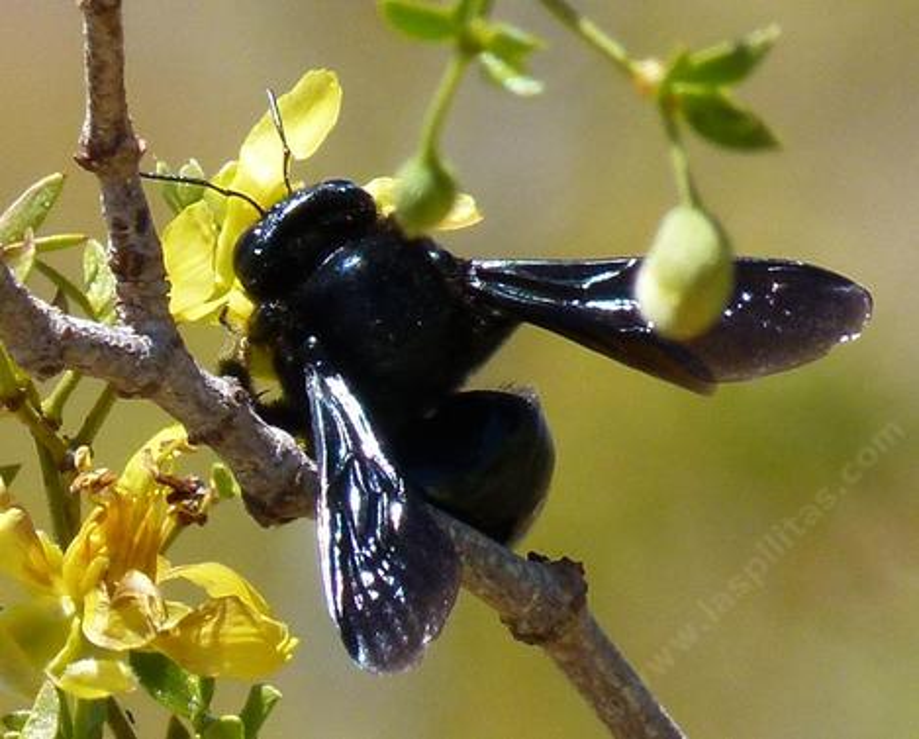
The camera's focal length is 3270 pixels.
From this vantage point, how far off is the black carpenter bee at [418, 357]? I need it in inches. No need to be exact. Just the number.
8
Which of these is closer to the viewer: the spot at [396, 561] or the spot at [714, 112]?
spot at [714, 112]
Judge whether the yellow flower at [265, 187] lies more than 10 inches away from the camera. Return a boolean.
False
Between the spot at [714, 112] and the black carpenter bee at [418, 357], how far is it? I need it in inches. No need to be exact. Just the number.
2
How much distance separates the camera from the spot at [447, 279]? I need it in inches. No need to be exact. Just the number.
8
